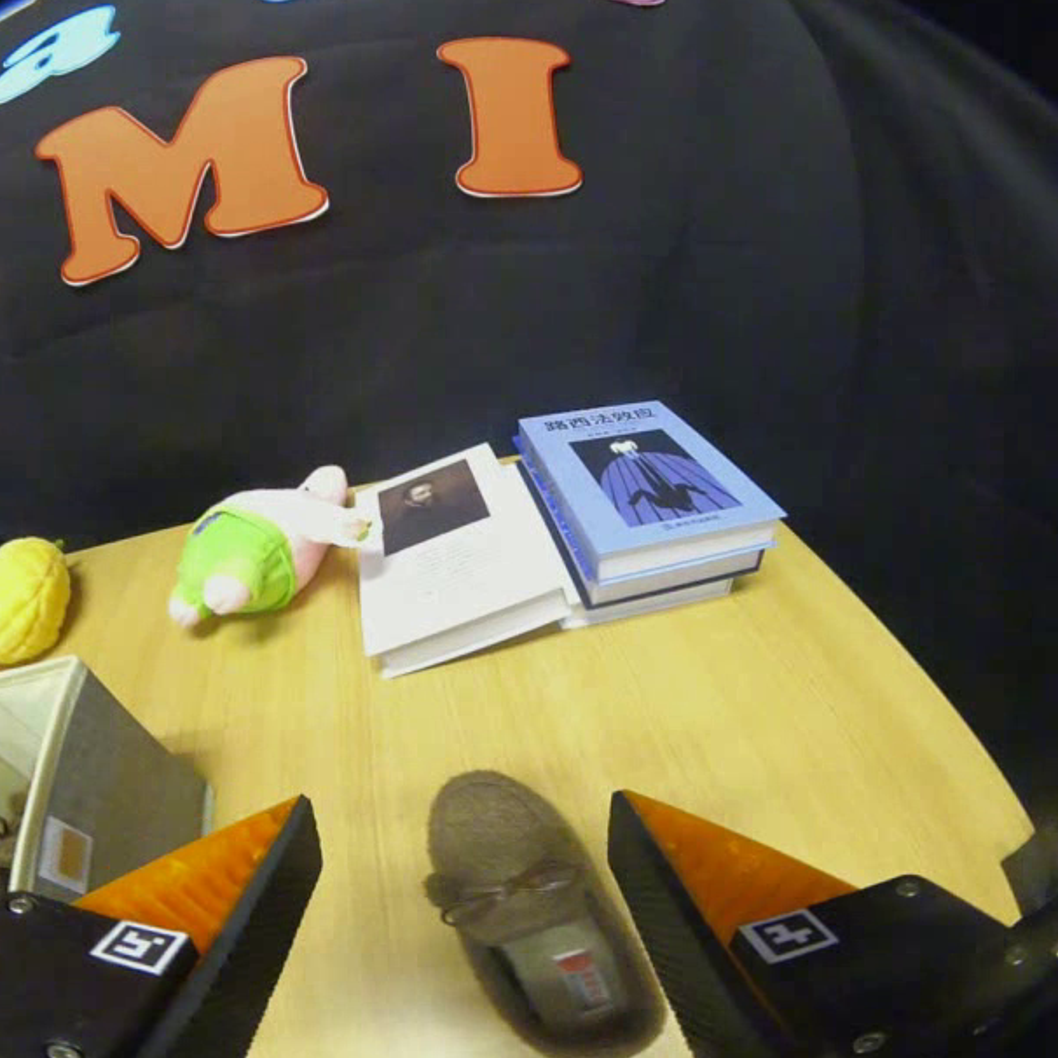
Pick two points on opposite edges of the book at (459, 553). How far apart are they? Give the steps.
Real size ≈ 17.0 cm
Opposite edges: (360, 587), (544, 526)
Apparent size = √((544 - 360)² + (587 - 526)²) = 194 px
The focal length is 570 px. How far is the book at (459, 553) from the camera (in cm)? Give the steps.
Distance from the camera = focal length · real size / apparent size = 570 · 17.0 / 194 = 49.9 cm
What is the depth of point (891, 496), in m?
0.72
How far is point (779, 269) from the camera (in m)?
0.61
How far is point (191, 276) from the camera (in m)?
0.57
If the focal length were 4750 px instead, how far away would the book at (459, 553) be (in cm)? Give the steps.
Distance from the camera = focal length · real size / apparent size = 4750 · 17.0 / 194 = 416.2 cm
